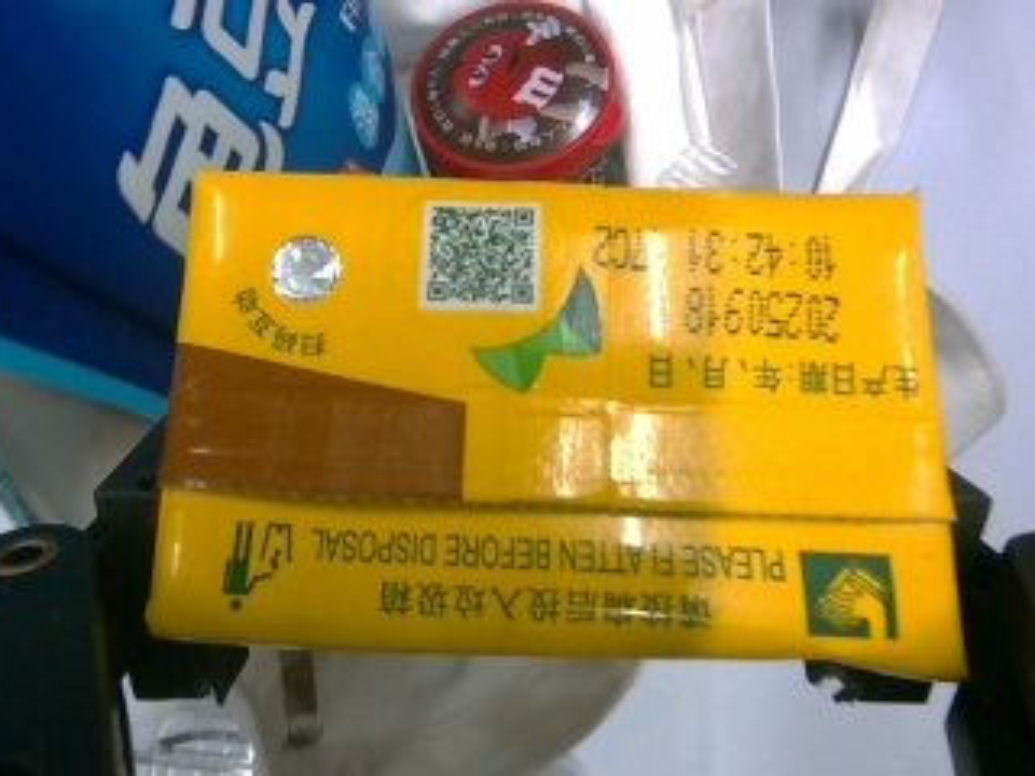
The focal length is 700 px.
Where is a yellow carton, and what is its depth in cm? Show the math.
Position in the image: (557, 434)
Opposite edges: (173, 399), (942, 438)
Span in the image = √((942 - 173)² + (438 - 399)²) = 770 px
Actual span ≈ 8.0 cm
Depth = focal length · actual span / span in the image = 700 · 8.0 / 770 = 7.3 cm
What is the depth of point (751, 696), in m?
0.22
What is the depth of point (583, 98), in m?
0.21
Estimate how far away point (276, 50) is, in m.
0.16
